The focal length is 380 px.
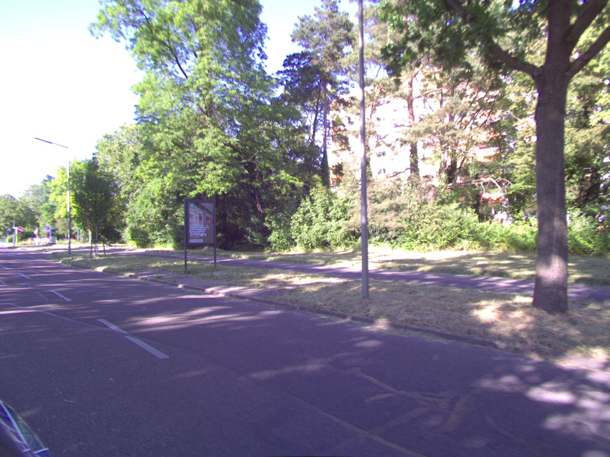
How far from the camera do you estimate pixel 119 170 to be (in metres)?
61.9

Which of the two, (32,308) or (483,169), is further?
(483,169)

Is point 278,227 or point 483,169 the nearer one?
point 483,169

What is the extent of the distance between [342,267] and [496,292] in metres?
8.32

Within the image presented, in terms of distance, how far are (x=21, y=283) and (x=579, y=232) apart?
2431cm

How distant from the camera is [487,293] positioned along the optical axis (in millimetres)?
8598

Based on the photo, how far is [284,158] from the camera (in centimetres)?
3343

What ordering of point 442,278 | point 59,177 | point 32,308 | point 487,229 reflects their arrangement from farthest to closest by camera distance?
point 59,177, point 487,229, point 442,278, point 32,308

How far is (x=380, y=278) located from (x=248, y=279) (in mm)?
4428

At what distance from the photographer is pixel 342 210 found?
2530 centimetres

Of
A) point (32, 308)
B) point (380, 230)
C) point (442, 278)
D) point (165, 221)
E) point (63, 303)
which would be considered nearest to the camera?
point (32, 308)

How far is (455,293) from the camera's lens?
8560mm

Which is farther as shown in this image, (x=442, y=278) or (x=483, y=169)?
(x=483, y=169)

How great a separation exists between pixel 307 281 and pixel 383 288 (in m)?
3.27

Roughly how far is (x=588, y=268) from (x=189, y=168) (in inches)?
1038

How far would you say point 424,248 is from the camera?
2072 cm

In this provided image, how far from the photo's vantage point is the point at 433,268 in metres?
14.3

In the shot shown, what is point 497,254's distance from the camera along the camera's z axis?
58.0ft

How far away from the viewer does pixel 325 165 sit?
3092 centimetres

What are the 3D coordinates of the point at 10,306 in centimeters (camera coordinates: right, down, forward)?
(-627, 161, 824)

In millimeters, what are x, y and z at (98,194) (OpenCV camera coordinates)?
(-13367, -2129, 24866)

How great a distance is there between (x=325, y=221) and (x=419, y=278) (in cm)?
1485

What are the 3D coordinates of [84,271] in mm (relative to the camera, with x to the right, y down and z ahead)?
(-10811, 2038, 18871)
